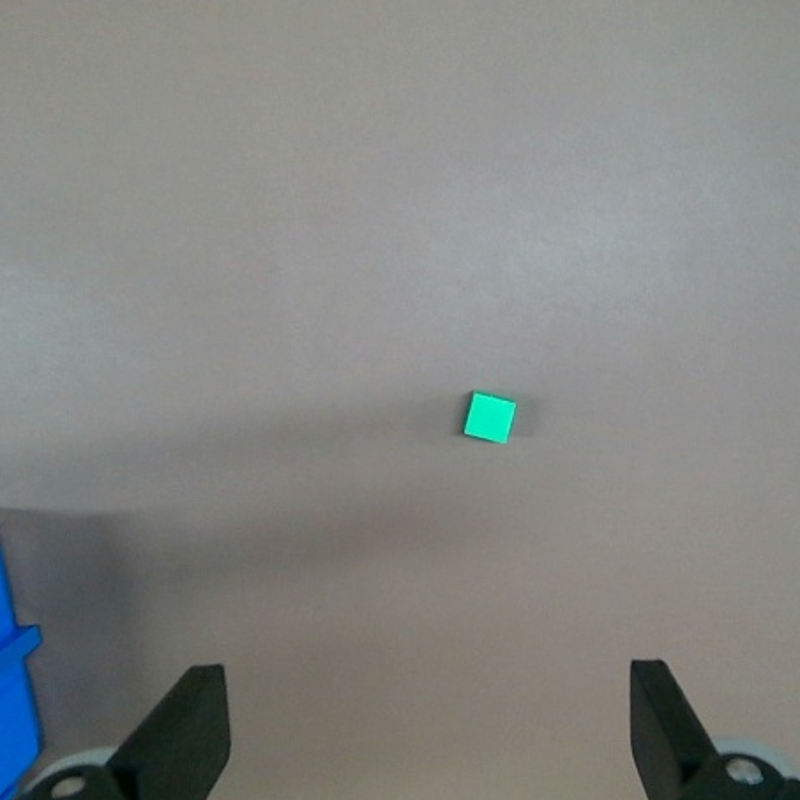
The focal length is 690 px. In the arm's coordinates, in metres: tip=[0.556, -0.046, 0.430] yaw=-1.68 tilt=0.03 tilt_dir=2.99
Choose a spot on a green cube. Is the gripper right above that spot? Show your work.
Green cube: at (490, 414)
Where the gripper would land: (459, 422)
Offset right in the picture ≈ 0.027 m
Offset up in the picture ≈ 0.011 m
Picture right, in the arm's axes = (cos(yaw), sin(yaw)) = (cos(-1.68), sin(-1.68)) = (-0.109, -0.994)
Picture up, in the arm's axes = (-sin(yaw), cos(yaw)) = (0.994, -0.109)
Move = offset right · picture right + offset up · picture up = 0.027 · (-0.109, -0.994) + 0.011 · (0.994, -0.109) = (0.008, -0.028) m
Goal = tip + move = (0.556, -0.046) + (0.008, -0.028) = (0.564, -0.074) m
Distance to move = √(0.008² + (-0.028)²) = 0.029 m
Lined up (within 0.02 m)? 0.029 ≥ 0.02, so no
